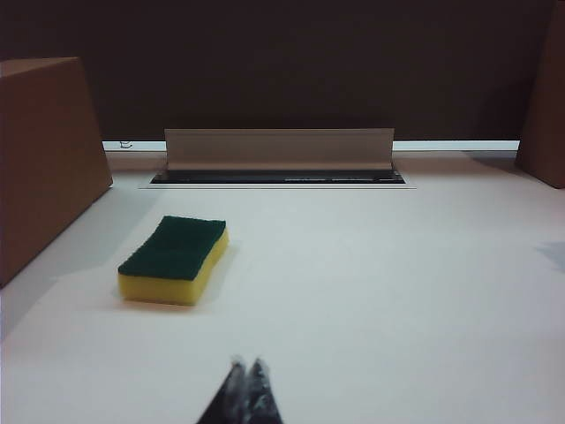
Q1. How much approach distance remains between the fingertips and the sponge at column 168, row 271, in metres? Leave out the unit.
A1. 0.205

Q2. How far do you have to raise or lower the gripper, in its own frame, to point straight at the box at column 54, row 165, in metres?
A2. 0.110 down

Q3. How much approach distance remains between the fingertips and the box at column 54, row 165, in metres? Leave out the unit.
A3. 0.340

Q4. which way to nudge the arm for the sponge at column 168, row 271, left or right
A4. left

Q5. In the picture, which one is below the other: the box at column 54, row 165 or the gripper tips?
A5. the gripper tips

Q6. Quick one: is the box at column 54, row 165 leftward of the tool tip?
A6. yes

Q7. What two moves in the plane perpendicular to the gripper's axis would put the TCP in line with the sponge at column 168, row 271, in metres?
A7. 0.099 left, 0.145 down

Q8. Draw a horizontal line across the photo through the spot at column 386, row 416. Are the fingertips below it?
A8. no

